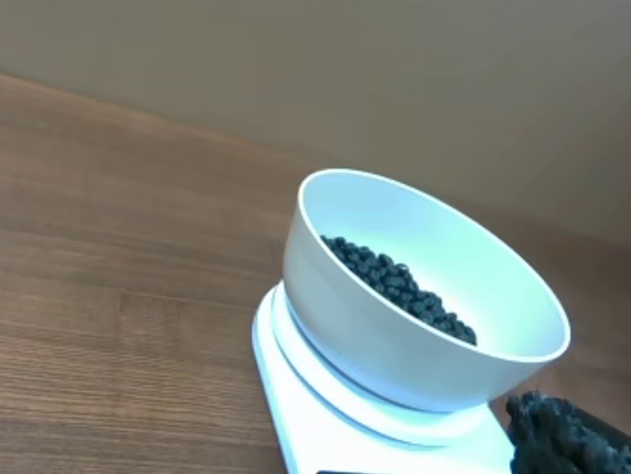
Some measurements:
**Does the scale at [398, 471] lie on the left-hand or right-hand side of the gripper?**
Pretty sure it's right.

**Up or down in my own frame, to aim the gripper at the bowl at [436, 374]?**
Shift down.

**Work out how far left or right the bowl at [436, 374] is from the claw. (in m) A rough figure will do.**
Probably 0.09 m right.

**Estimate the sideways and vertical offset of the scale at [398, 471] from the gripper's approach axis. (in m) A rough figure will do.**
Move 0.08 m right and 0.18 m down.

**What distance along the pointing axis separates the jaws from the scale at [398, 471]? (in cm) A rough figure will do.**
Roughly 15 cm.

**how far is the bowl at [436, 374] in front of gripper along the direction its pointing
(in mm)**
152 mm.

